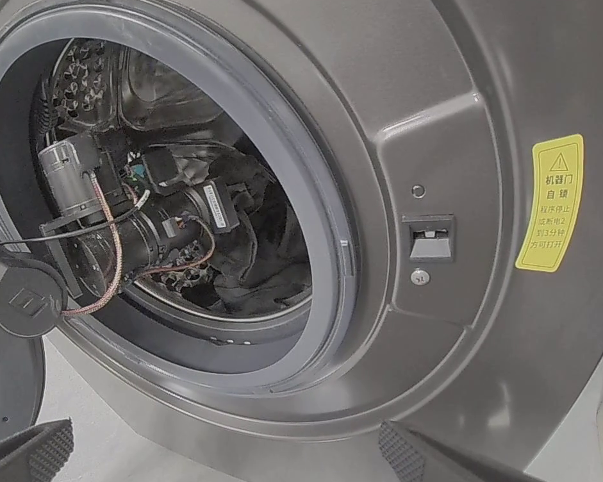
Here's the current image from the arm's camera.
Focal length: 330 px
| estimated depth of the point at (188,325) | 34.6 centimetres |
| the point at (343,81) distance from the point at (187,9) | 6.8 centimetres |
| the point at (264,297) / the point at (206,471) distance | 38.0 centimetres |
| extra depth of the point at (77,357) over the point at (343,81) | 25.6 centimetres |
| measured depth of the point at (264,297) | 35.7 centimetres |
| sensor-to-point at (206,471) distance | 48.5 centimetres |
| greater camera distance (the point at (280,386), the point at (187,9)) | The point at (280,386) |
